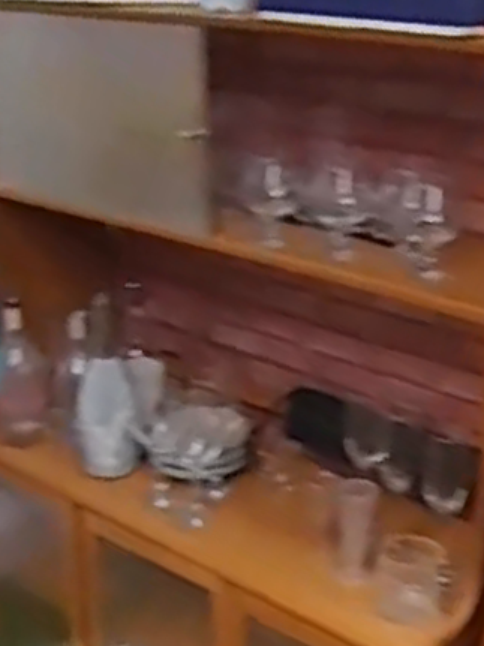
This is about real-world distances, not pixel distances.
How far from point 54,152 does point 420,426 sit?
0.697 meters

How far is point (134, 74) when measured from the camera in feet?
4.782

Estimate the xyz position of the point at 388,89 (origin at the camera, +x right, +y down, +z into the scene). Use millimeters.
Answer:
(203, -321, 1431)

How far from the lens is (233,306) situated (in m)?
1.771

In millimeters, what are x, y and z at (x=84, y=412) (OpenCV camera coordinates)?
(-233, 136, 1580)

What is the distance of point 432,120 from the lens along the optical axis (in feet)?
4.855

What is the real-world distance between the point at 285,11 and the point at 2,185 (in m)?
0.599

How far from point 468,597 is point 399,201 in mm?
489

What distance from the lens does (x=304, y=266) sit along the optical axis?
52.29 inches

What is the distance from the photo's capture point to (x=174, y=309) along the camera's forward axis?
1.736m

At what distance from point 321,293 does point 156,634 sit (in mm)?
591

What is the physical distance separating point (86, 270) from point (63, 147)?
18.6 centimetres

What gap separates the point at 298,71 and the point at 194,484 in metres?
0.610

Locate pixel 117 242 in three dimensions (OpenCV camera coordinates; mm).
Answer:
(-185, -121, 1607)

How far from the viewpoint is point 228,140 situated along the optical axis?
1.432 m

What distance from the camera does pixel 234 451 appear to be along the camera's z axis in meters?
1.584

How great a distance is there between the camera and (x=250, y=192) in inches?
52.57

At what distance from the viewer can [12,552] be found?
1925 mm
